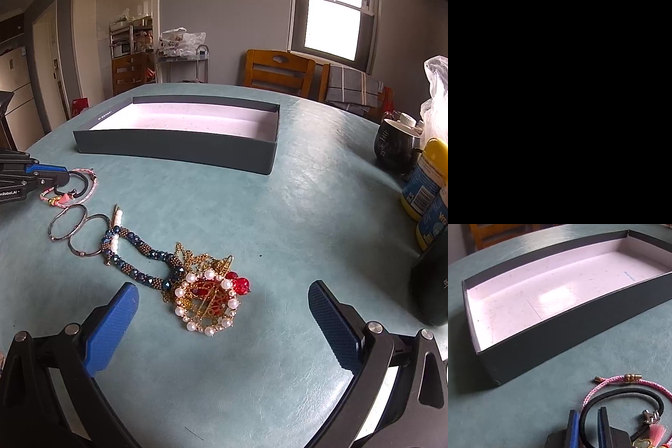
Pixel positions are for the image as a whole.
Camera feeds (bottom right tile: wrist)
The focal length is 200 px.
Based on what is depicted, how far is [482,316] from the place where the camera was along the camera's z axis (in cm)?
24.2

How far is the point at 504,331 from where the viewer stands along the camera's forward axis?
0.210m

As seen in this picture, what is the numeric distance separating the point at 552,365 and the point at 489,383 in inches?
2.30

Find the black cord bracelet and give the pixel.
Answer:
(623, 391)

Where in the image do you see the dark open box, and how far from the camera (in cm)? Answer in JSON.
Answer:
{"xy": [589, 321], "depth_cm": 16.7}

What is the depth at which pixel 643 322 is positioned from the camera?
0.620ft

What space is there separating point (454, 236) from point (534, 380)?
1293mm

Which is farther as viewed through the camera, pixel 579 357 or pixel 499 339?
pixel 499 339

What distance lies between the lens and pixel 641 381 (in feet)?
0.453

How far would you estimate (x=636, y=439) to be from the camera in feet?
0.351

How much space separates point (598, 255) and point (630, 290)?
0.618 ft

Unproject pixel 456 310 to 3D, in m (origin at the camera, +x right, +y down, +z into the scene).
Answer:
(-0.160, -0.044, 0.279)

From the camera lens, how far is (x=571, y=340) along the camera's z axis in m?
0.170

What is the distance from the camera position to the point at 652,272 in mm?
261

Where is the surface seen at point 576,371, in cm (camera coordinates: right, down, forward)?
(1.3, 2.8, 15.8)

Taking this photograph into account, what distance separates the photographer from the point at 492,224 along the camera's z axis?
1035mm

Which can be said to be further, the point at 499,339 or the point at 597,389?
the point at 499,339

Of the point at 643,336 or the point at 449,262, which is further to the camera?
the point at 449,262

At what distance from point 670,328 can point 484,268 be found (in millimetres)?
370
